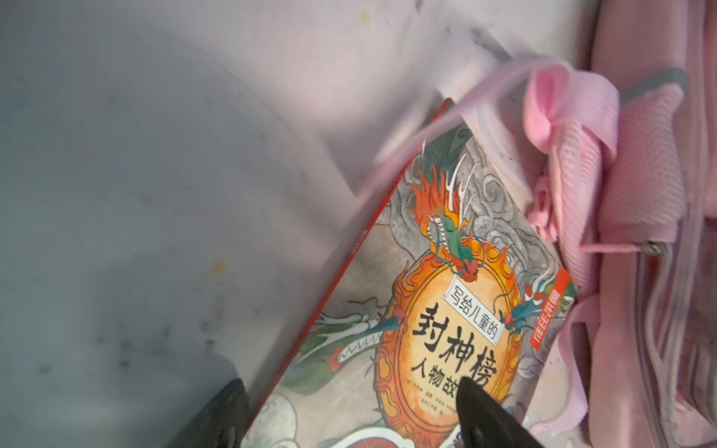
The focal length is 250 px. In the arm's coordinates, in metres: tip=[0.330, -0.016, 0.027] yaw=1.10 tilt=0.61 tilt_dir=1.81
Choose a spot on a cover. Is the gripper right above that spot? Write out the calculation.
Cover: at (447, 310)
Going straight down, the gripper lands at: (336, 377)
Gap right in the picture ≈ 0.062 m
Gap up in the picture ≈ 0.016 m
Picture right, in the arm's axes = (cos(yaw), sin(yaw)) = (cos(1.10), sin(1.10)) = (0.454, 0.891)
Picture up, in the arm's axes = (-sin(yaw), cos(yaw)) = (-0.891, 0.454)
Move = gap right * picture right + gap up * picture up = 0.062 * (0.454, 0.891) + 0.016 * (-0.891, 0.454) = (0.014, 0.063) m
New position = tip + move = (0.330, -0.016) + (0.014, 0.063) = (0.344, 0.047) m
Distance to move = sqrt(0.014^2 + 0.063^2) = 0.065 m
Lined up (within 0.02 m)? 0.065 >= 0.02, so no
